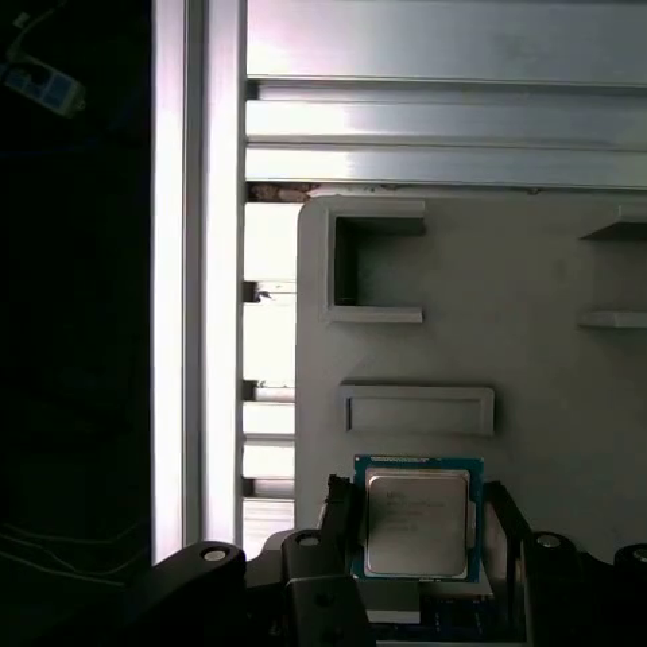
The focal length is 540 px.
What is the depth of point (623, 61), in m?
0.206
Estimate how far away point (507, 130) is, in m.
0.209
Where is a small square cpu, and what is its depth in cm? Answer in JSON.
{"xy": [419, 525], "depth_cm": 15.5}
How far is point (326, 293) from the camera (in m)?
0.166
